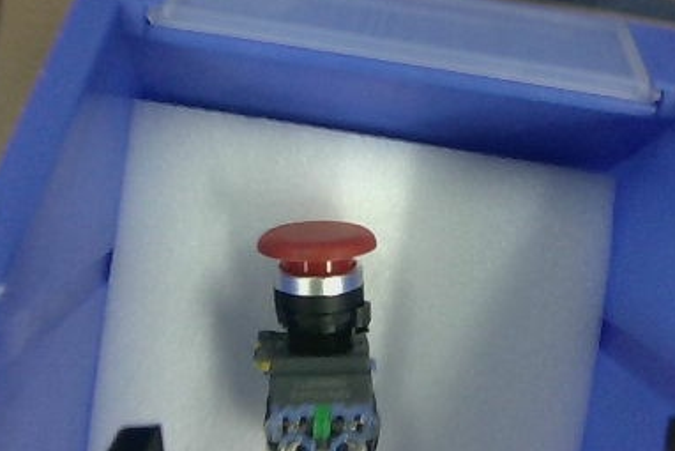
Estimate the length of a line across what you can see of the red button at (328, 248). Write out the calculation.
Actual size ~ 3.7 cm
Edges: (258, 248), (373, 248)
Size in pixels = 373 - 258 = 115 px
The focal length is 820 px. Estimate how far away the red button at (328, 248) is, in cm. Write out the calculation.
Depth = focal length * actual size / size in pixels = 820 * 3.7 / 115 = 26.4 cm
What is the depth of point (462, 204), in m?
0.287
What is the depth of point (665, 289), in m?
0.252
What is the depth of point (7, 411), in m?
0.194
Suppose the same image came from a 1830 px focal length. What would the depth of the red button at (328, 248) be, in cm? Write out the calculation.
Depth = focal length * actual size / size in pixels = 1830 * 3.7 / 115 = 58.9 cm
